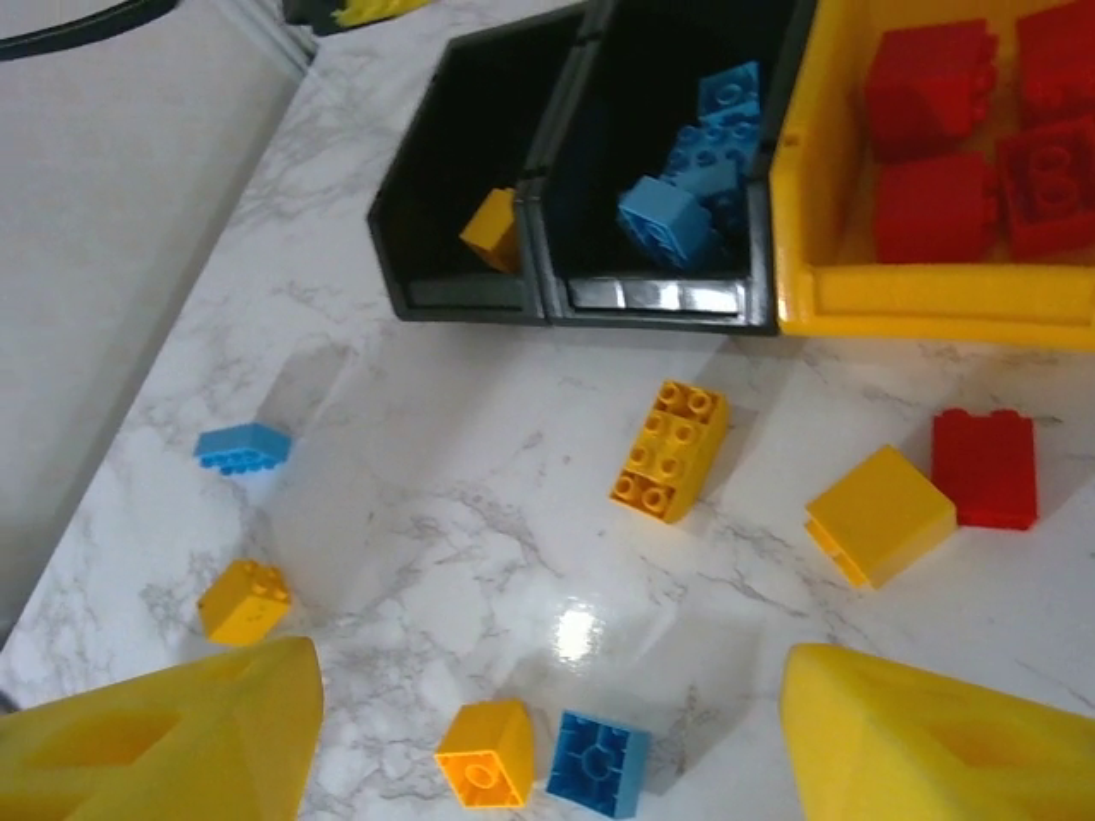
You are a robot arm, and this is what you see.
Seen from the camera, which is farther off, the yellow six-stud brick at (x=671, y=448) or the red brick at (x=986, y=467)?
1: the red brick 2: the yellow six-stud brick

2: the yellow six-stud brick

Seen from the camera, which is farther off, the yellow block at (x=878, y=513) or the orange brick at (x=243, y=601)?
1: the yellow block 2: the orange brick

2: the orange brick

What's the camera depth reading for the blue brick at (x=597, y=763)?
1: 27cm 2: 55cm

1: 27cm

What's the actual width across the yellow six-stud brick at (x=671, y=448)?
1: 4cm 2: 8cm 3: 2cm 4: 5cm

1: 4cm

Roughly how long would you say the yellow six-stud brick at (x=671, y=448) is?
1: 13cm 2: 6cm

2: 6cm

